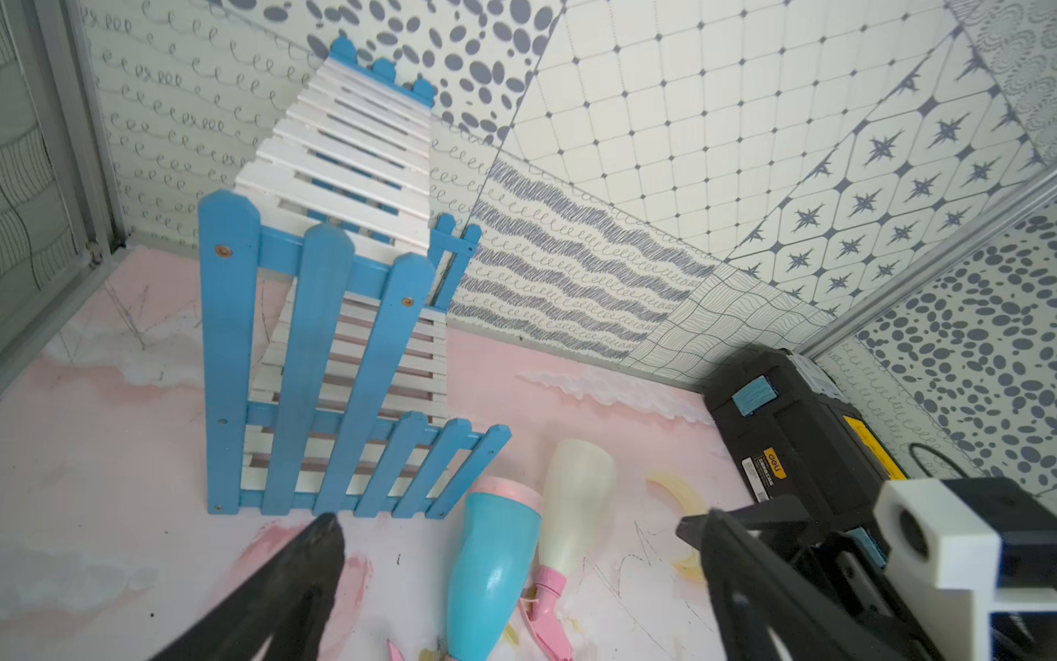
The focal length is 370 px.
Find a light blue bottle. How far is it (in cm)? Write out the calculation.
Position in the image: (504, 505)
Opposite edges: (454, 564), (526, 579)
Apparent size = √((526 − 454)² + (579 − 564)²) = 74 px
True size ≈ 6.7 cm
Distance from the camera = focal length × true size ÷ apparent size = 370 × 6.7 ÷ 74 = 33.5 cm
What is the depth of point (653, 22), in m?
0.378
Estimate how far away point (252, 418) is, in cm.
25.2
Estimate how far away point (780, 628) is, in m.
0.068
